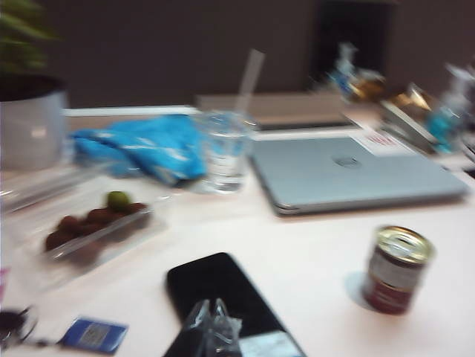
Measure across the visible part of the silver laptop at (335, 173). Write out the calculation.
True size ~ 32.2 cm
Endpoints: (259, 178), (442, 167)
Size in the image = sqrt((442 - 259)**2 + (178 - 167)**2) = 183 px
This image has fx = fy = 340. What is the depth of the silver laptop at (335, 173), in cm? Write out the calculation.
Distance from the camera = focal length * true size / size in the image = 340 * 32.2 / 183 = 59.8 cm
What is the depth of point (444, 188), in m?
0.523
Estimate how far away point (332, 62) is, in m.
0.815
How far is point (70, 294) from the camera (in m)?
0.337
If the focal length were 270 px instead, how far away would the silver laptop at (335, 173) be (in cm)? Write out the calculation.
Distance from the camera = focal length * true size / size in the image = 270 * 32.2 / 183 = 47.5 cm
